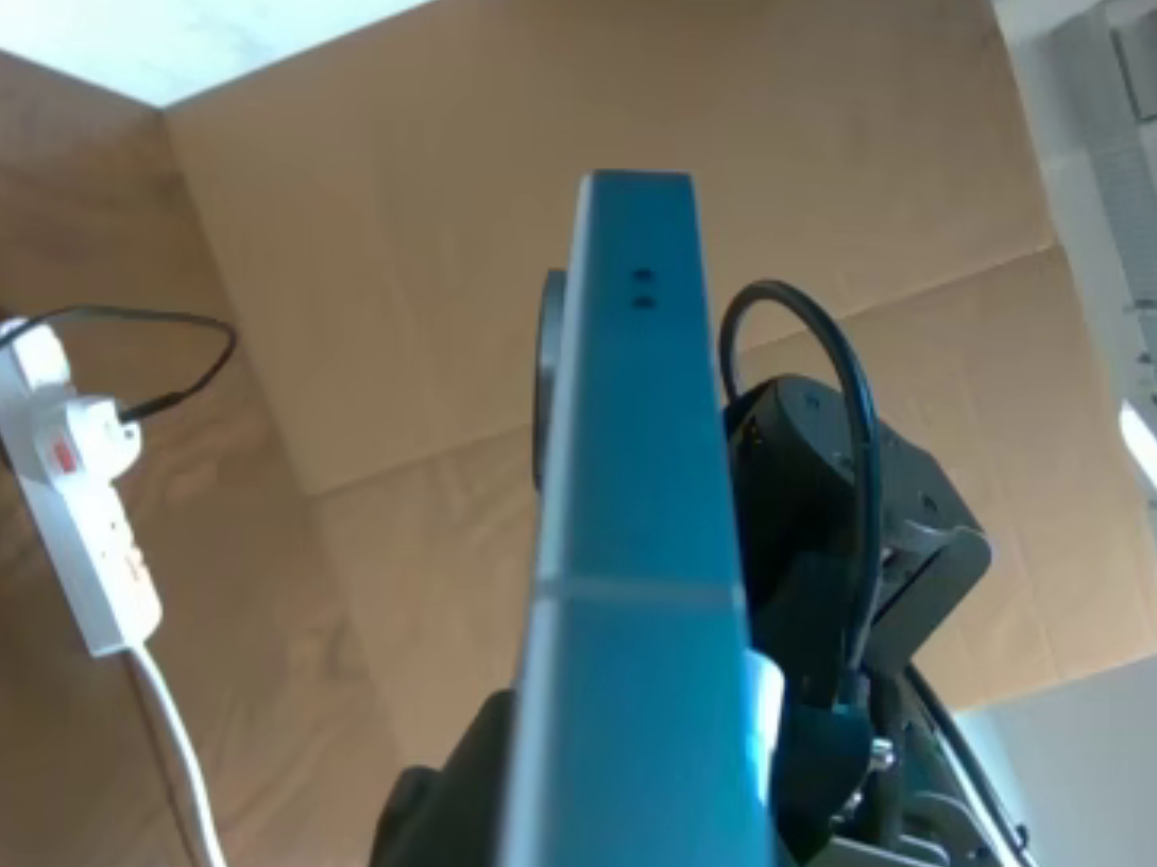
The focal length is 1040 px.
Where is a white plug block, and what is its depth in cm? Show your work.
Position in the image: (68, 438)
Endpoints: (28, 334), (151, 631)
Size in pixels = √((151 − 28)² + (631 − 334)²) = 321 px
Actual size ≈ 19.6 cm
Distance = focal length × actual size ÷ size in pixels = 1040 × 19.6 ÷ 321 = 63.5 cm
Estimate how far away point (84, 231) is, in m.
0.785
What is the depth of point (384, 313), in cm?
103.0
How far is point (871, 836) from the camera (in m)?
0.273
